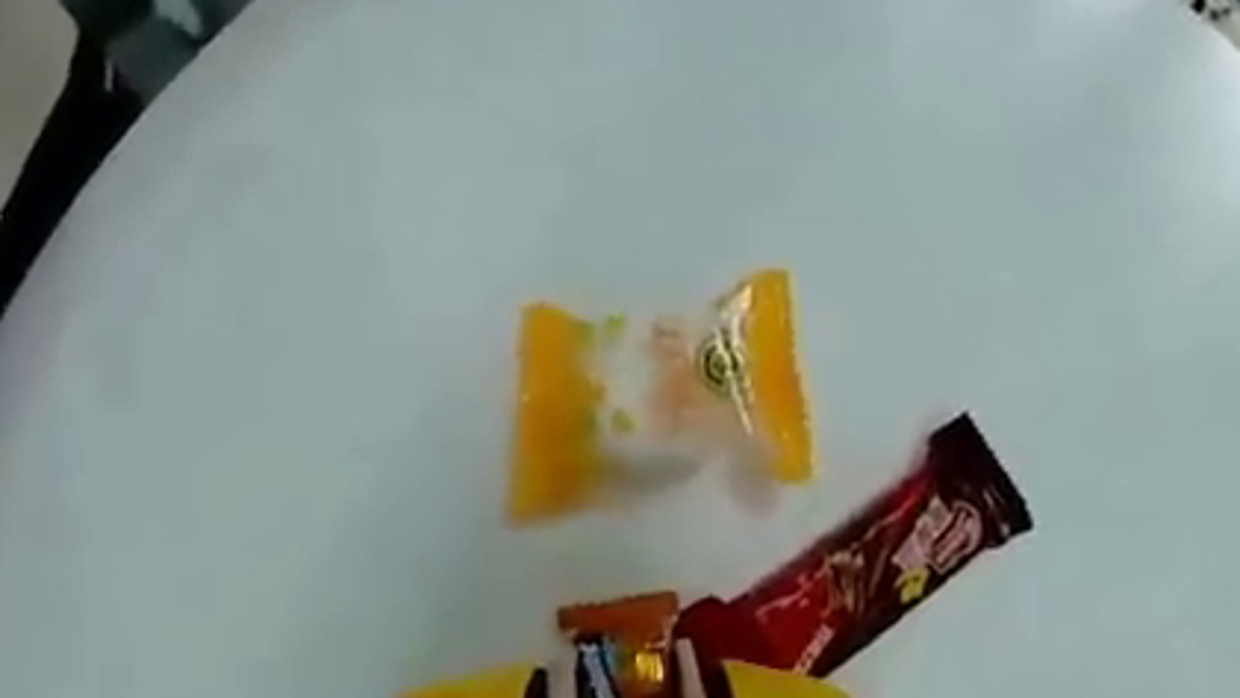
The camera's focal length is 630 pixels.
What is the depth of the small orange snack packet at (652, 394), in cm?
15.0
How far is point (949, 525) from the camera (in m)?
0.14
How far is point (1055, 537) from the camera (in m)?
0.15
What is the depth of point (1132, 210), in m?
0.19
